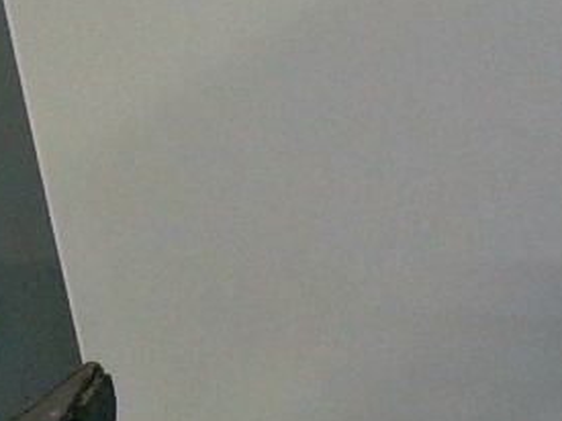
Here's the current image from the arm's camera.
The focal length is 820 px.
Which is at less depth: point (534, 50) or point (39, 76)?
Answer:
Point (534, 50) is closest.
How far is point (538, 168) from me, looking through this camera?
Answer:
21 cm.
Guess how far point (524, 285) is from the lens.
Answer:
Depth: 22 cm.
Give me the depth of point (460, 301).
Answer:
Roughly 23 cm from the viewpoint.
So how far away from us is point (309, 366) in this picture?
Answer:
It's about 25 cm away.
